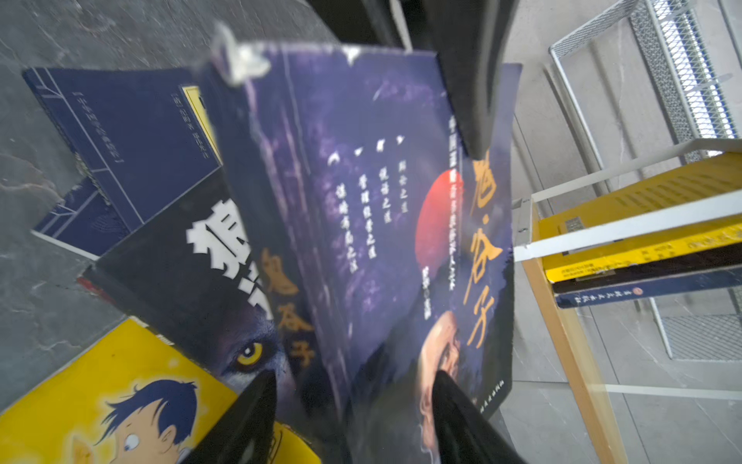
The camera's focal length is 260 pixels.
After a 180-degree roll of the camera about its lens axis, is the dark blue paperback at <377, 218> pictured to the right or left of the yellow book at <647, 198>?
right
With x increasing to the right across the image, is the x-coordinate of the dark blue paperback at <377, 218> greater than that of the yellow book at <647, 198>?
no
